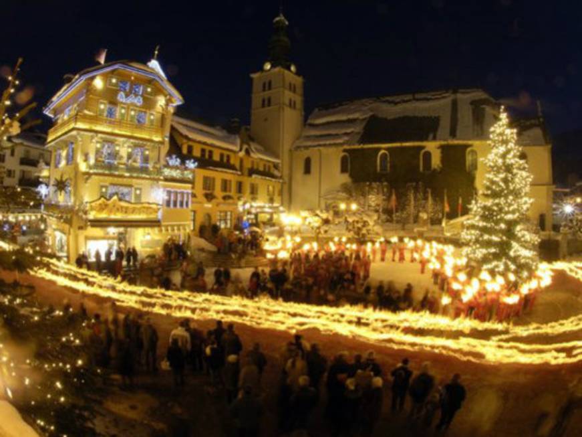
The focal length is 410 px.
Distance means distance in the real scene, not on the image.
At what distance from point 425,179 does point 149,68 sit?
28.8 meters

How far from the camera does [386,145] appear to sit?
4528 centimetres

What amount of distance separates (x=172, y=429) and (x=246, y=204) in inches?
1334

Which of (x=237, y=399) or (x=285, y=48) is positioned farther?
(x=285, y=48)

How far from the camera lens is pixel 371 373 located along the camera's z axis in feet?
27.5

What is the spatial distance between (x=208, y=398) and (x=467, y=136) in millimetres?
39559

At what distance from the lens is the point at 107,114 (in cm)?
2673

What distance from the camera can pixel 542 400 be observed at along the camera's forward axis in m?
8.55

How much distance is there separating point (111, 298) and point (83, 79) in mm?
17907

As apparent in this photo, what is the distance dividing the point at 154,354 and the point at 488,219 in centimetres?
1799

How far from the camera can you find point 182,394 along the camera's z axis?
9.96 m

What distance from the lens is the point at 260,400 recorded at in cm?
751

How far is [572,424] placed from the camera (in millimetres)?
7133

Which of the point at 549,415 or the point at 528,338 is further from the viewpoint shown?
the point at 528,338

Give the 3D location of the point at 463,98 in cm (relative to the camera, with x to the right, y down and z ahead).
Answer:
(1869, -1304, 4478)

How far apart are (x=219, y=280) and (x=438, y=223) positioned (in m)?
30.0

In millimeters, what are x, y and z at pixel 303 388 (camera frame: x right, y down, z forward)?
(226, 3189, 7762)

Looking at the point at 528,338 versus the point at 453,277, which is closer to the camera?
the point at 528,338

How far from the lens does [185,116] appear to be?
3762 cm

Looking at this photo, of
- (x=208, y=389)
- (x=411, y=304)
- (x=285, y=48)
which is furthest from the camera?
(x=285, y=48)

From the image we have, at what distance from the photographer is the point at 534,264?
21438 mm

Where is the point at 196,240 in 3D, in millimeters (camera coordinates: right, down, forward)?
(-7196, 1684, 31547)

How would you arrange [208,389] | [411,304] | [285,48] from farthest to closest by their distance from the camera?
[285,48], [411,304], [208,389]
